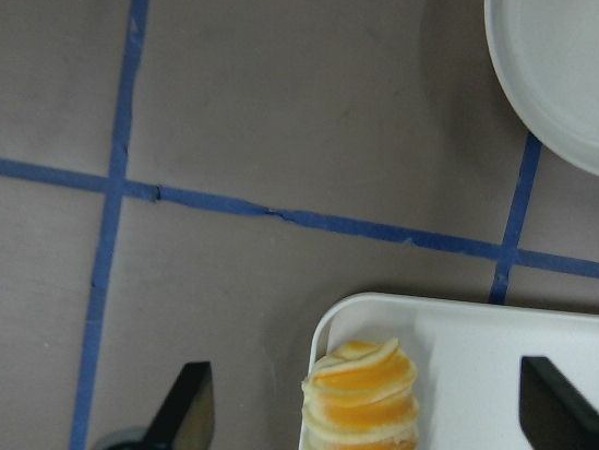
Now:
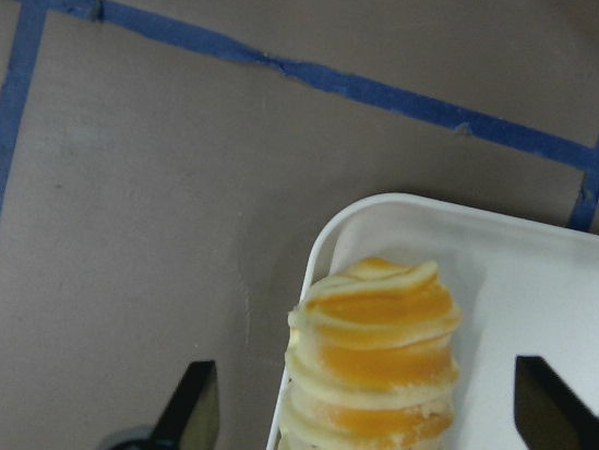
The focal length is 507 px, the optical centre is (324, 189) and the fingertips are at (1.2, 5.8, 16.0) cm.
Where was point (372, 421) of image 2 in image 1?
out of view
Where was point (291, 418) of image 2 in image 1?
out of view
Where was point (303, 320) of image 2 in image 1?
[311, 389]
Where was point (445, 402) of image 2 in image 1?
[410, 432]
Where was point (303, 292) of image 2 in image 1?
[310, 366]
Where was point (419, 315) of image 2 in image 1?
[387, 378]
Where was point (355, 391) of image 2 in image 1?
[348, 433]
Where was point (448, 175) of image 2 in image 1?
[403, 274]
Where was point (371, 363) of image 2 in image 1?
[357, 414]
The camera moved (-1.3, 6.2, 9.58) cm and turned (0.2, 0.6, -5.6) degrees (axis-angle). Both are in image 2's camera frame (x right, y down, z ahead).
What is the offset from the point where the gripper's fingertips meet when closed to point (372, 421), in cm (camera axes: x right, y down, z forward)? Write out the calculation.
In image 1: out of view, so can't triangulate
Estimated depth: about 17.0 cm
Right of the camera = (x - centre x) * depth / focal length = (372 - 324) * 17.0 / 507 = 1.6 cm
Down from the camera = (y - centre y) * depth / focal length = (421 - 189) * 17.0 / 507 = 7.8 cm
Offset = (right, down, depth) - fingertips = (1.6, 7.8, 17.0) - (1.2, 5.8, 16.0) = (0.4, 2.0, 1.0) cm
Between the fingers? no
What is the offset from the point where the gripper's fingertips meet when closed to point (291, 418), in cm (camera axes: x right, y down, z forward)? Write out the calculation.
In image 1: out of view, so can't triangulate
Estimated depth: about 18.0 cm
Right of the camera = (x - centre x) * depth / focal length = (291 - 324) * 18.0 / 507 = -1.2 cm
Down from the camera = (y - centre y) * depth / focal length = (418 - 189) * 18.0 / 507 = 8.1 cm
Offset = (right, down, depth) - fingertips = (-1.2, 8.1, 18.0) - (1.2, 5.8, 16.0) = (-2.4, 2.3, 2.0) cm
Between the fingers? no
